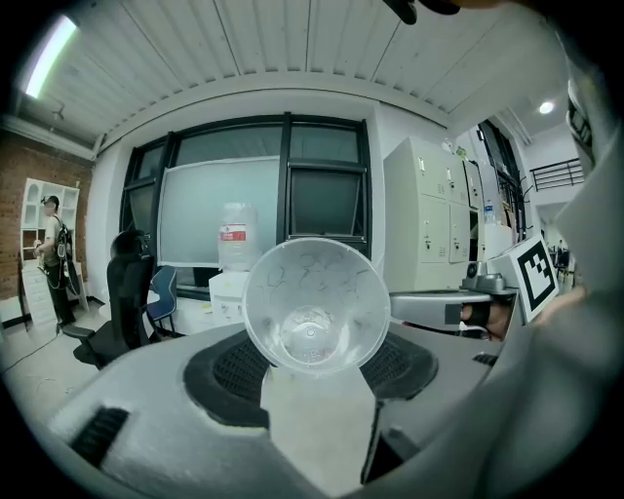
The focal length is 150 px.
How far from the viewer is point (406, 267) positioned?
921 millimetres

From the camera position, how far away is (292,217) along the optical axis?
1571mm

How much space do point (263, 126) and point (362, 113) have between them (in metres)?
1.188

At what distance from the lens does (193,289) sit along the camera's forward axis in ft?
5.035

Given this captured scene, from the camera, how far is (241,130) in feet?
4.766

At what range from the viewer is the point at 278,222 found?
1.390 m

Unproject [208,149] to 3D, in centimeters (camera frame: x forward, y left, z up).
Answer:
(143.3, 130.7, 124.1)

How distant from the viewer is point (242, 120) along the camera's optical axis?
1.368 m

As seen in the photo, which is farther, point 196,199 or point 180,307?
point 196,199

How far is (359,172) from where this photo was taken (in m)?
1.468

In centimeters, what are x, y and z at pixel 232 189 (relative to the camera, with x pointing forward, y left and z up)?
(144.0, 86.3, 63.3)

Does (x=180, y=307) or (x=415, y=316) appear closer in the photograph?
(x=415, y=316)

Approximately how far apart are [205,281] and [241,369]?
212.8cm

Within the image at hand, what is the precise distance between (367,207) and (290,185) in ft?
2.743

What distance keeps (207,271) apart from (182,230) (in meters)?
0.591

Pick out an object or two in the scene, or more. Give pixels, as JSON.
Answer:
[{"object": "clear cup", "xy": [315, 303]}]

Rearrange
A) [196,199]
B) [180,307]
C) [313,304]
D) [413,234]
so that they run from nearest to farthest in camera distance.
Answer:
[313,304] → [413,234] → [180,307] → [196,199]

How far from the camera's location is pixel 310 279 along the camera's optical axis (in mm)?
90
